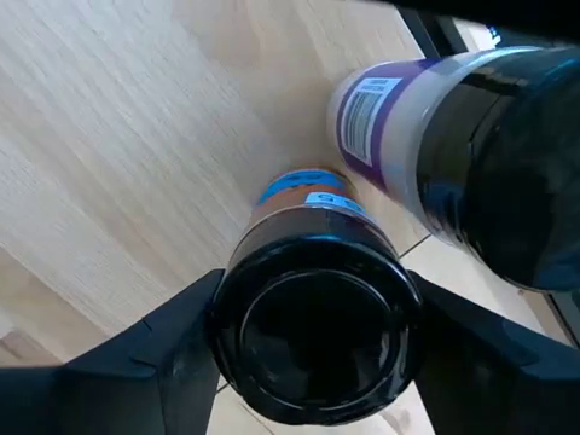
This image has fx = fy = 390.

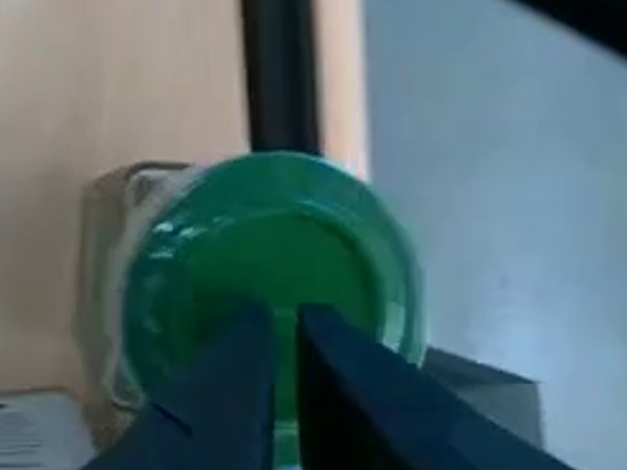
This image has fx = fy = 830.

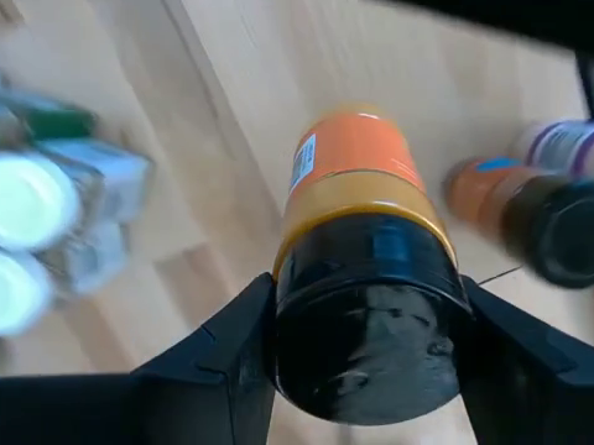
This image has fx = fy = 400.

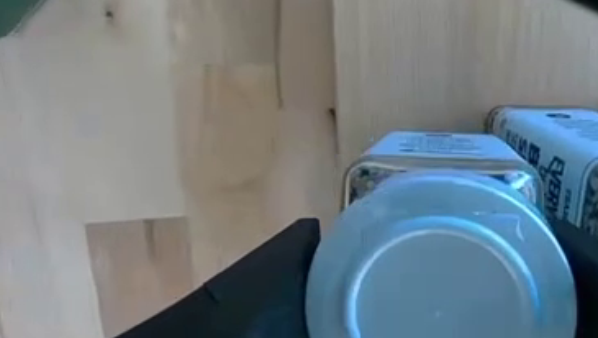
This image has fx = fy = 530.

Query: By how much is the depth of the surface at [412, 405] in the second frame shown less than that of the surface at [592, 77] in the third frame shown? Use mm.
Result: 159 millimeters
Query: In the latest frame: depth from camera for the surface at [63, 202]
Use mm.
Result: 247 millimeters
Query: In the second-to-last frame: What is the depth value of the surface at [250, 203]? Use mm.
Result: 297 millimeters
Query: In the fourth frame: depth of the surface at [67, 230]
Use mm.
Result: 251 millimeters
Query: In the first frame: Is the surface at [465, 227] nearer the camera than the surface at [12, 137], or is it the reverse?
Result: The surface at [465, 227]
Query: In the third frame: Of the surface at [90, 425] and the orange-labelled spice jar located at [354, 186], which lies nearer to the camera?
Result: The surface at [90, 425]
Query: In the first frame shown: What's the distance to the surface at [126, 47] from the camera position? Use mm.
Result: 150 millimeters
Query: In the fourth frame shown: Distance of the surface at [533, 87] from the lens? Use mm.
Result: 183 millimeters
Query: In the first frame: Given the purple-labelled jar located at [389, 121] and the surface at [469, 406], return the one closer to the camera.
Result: The surface at [469, 406]
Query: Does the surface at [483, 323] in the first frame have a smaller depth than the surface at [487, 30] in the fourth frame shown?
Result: Yes
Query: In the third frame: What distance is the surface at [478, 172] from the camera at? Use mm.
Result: 209 millimeters
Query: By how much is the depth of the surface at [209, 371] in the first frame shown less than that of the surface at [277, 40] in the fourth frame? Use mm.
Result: 145 millimeters
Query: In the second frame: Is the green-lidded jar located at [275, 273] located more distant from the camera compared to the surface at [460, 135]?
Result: No
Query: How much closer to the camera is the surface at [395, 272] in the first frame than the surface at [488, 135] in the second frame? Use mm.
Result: 1025 millimeters
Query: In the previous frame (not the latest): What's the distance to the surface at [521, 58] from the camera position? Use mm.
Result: 225 millimeters
